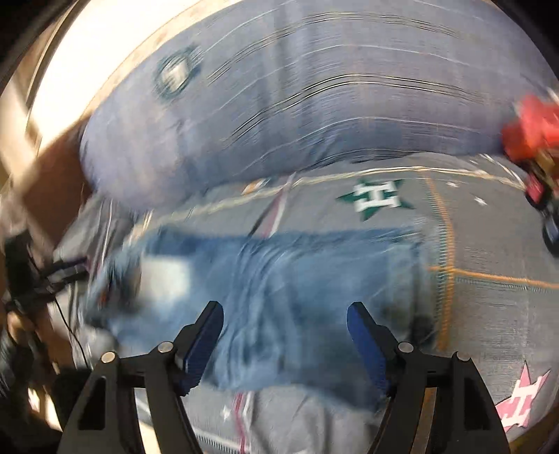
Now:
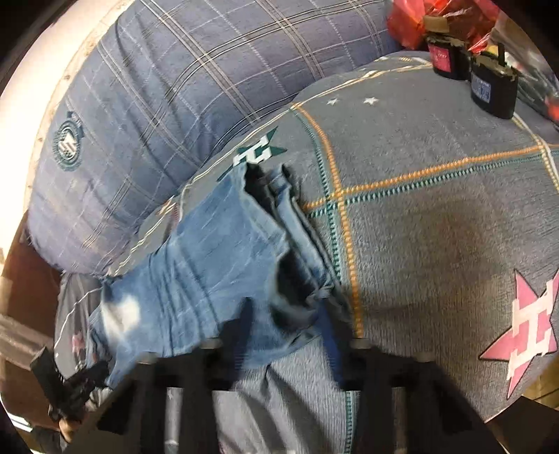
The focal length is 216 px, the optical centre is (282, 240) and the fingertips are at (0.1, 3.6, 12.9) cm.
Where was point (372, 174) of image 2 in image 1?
[472, 265]
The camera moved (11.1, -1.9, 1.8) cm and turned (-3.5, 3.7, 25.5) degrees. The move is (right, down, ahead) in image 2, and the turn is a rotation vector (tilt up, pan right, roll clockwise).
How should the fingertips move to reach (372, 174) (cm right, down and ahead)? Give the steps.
Same point in image 1: (472, 265)
Lens distortion: too large to triangulate
Depth ≈ 15.7 cm
Right of the camera ≈ 7.2 cm
Down from the camera ≈ -5.3 cm
From the fingertips = (right, down, depth) − fingertips = (7.2, -5.3, 15.7) − (0.1, 3.6, 12.9) = (7.1, -8.9, 2.8) cm
Between the fingers? no
